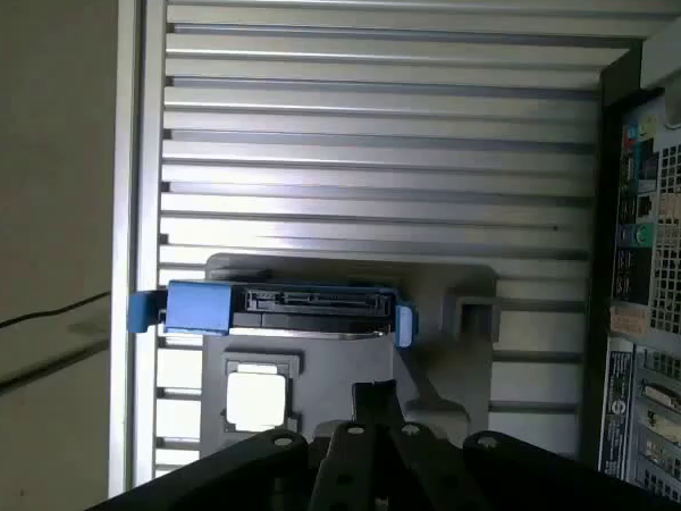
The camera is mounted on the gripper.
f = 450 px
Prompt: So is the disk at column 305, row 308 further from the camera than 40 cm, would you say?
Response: No

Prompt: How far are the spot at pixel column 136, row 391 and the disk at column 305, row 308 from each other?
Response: About 23.0 cm

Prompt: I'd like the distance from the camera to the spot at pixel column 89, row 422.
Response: About 116.5 cm

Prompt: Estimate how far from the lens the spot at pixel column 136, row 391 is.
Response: About 34.4 cm

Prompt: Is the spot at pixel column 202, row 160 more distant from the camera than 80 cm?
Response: No

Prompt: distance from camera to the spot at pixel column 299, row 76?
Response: About 33.8 cm

